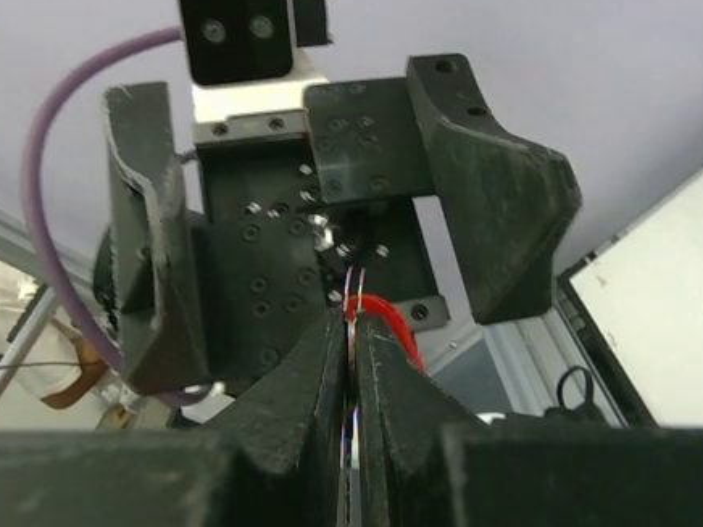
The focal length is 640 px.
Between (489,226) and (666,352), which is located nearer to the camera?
(489,226)

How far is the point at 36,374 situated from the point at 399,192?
1314mm

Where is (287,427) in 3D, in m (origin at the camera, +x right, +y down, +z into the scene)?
(-0.008, 0.021, 0.080)

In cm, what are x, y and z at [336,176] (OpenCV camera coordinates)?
(-0.5, -2.9, 21.4)

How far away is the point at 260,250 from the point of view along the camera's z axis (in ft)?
0.694

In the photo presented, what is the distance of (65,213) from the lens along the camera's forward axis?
0.615m

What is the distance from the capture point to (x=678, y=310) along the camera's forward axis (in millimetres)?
572

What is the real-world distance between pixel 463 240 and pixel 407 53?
1.348 feet

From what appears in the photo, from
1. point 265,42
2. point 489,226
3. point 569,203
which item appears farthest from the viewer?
point 265,42

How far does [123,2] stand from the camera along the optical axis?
1.647 feet

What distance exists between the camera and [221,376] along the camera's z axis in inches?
7.52

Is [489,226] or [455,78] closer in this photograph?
[489,226]

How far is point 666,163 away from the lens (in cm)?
67.1

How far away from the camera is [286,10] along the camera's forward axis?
0.239m

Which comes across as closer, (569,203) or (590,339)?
(569,203)

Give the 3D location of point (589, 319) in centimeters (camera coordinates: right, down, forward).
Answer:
(24.3, 5.8, 64.4)

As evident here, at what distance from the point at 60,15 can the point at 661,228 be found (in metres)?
0.583

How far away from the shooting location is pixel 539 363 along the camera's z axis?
660 mm

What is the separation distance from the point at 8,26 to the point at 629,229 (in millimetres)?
616

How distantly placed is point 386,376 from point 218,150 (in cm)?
15.0

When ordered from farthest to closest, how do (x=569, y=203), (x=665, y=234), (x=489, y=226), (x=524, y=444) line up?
(x=665, y=234) > (x=489, y=226) > (x=569, y=203) > (x=524, y=444)

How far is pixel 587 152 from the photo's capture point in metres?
0.648

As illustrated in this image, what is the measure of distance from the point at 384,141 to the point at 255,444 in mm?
161
